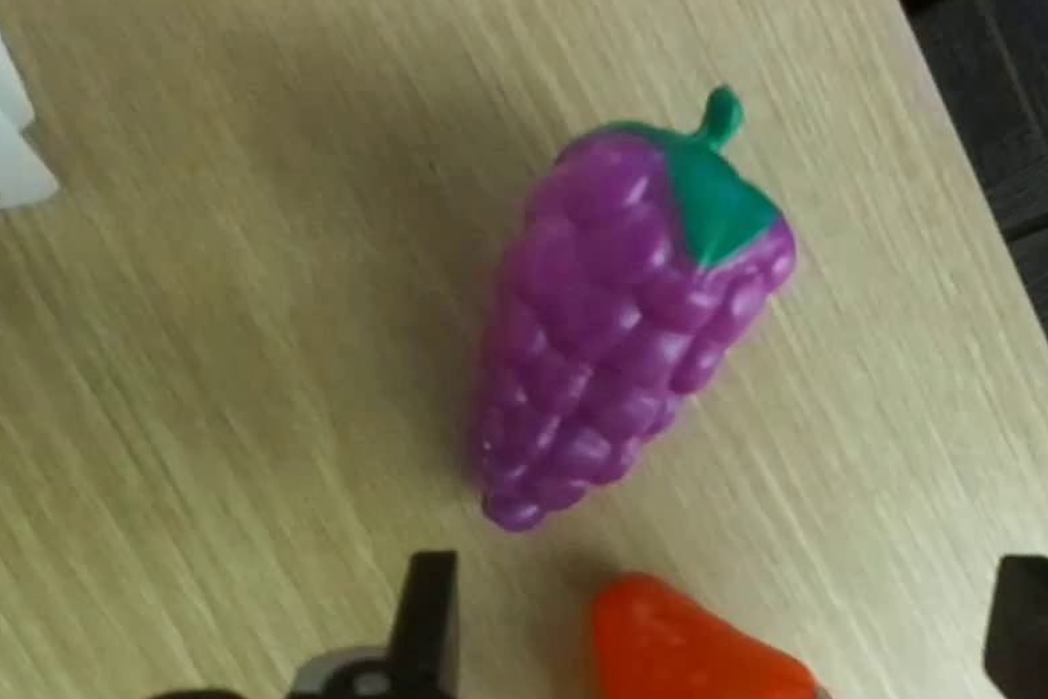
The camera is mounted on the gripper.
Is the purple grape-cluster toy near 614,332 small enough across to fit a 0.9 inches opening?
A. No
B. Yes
A
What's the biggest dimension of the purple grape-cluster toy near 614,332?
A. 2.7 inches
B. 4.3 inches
A
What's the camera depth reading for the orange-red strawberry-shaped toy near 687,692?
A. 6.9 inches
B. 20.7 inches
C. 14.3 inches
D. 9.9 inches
A
